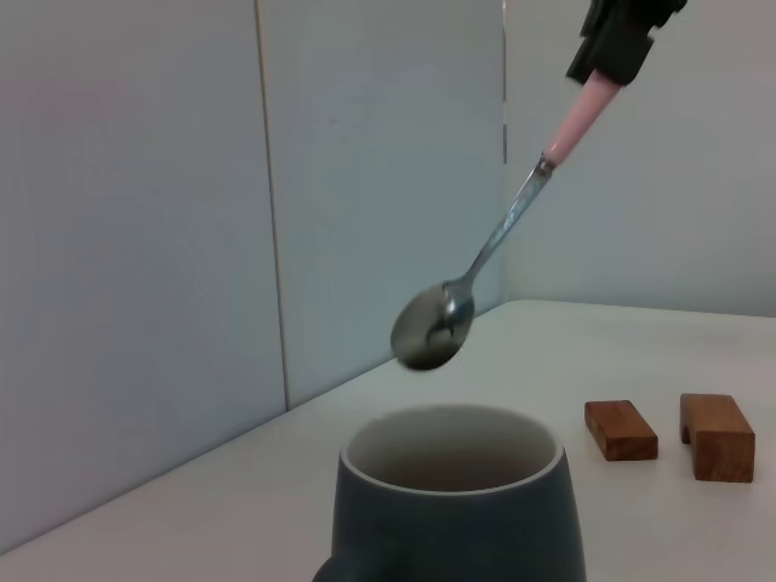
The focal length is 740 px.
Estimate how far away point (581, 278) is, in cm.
82.6
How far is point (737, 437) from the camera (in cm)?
39.5
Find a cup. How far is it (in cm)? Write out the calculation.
Position in the image: (424, 526)
Opposite edges: (336, 493), (572, 493)
Size in pixels = 572 - 336 = 236 px
Physical size ≈ 7.8 cm
Distance = focal length * physical size / size in pixels = 740 * 7.8 / 236 = 24.5 cm
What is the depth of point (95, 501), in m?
0.413
